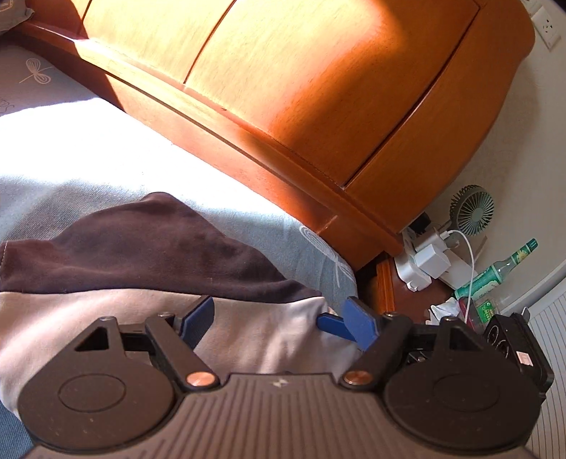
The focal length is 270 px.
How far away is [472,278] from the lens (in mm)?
358

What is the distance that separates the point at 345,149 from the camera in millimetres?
323

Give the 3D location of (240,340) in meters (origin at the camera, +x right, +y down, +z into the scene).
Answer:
(-0.030, 0.079, 0.179)

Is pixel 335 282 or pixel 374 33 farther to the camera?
pixel 335 282

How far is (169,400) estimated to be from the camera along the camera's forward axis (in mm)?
51

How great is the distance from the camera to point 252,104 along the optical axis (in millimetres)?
312

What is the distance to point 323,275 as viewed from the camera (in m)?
0.336

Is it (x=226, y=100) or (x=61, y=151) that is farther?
(x=226, y=100)

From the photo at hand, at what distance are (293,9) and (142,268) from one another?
0.319m

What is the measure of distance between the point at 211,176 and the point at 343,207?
0.176 meters

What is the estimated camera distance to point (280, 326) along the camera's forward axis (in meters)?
0.207

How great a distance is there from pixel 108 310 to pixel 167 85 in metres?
0.298

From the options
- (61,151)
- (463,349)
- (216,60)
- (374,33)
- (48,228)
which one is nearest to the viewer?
(463,349)

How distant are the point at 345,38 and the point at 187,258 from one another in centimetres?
29.3

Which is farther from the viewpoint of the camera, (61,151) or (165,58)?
(165,58)

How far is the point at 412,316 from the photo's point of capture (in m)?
0.360

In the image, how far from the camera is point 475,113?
0.263 m

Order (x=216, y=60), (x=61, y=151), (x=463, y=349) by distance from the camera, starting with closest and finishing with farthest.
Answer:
1. (x=463, y=349)
2. (x=61, y=151)
3. (x=216, y=60)

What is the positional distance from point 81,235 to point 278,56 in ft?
0.922

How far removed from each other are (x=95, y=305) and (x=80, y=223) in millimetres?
78

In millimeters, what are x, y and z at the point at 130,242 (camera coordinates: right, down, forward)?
(-111, 8, 172)

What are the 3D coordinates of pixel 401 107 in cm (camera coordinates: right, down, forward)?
(14.4, -15.0, 28.0)

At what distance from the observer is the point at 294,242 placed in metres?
0.341
